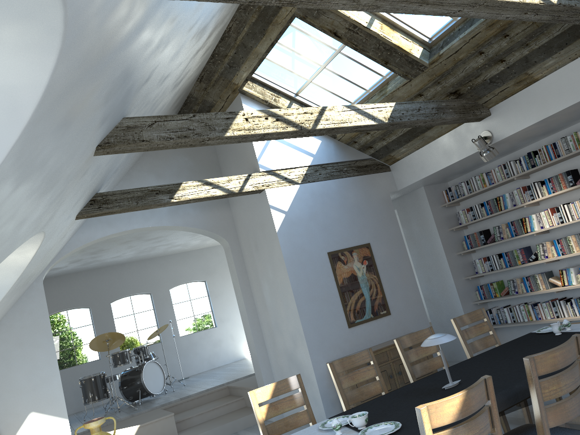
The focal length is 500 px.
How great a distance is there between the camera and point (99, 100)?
2958mm

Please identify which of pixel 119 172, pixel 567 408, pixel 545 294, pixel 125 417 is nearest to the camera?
pixel 567 408

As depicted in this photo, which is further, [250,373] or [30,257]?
[250,373]

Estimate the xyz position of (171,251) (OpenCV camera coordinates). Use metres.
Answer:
(-2.84, 0.82, 12.03)

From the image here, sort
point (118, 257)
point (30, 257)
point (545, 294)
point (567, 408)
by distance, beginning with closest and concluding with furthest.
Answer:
point (567, 408)
point (30, 257)
point (545, 294)
point (118, 257)

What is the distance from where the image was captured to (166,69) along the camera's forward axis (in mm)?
4208

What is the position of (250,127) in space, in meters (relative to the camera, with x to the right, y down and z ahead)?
(-0.36, -0.81, 4.50)

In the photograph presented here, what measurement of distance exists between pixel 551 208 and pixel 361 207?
2.50m

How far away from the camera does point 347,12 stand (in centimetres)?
527

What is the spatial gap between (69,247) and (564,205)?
6.41 meters

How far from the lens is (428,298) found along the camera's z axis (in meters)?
8.26

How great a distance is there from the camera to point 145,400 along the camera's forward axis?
31.1ft

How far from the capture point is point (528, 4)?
135 inches

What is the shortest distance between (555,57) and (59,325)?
10.5 m

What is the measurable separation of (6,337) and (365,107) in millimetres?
4976

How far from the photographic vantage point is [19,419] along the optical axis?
5863 mm

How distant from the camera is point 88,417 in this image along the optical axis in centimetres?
927

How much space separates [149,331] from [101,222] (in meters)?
5.66

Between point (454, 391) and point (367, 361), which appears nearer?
point (454, 391)

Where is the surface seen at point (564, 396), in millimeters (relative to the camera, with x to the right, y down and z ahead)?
(2685, 1750, 4905)

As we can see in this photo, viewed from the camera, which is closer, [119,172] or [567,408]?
[567,408]

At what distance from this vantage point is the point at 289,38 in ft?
20.2

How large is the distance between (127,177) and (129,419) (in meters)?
3.78
